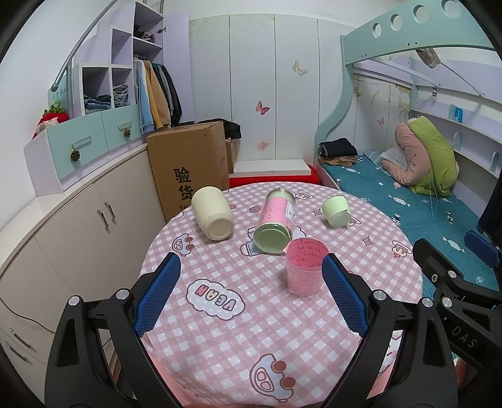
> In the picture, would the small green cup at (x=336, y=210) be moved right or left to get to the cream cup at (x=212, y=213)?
Left.
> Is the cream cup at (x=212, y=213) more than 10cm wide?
No.
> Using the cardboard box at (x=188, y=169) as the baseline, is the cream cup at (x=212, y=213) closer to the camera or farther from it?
Closer.
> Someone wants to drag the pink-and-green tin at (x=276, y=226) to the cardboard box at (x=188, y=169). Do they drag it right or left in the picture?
Left.
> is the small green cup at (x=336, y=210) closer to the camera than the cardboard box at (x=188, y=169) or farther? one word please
Closer.
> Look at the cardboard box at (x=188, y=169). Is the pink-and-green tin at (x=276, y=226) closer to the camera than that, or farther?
Closer.
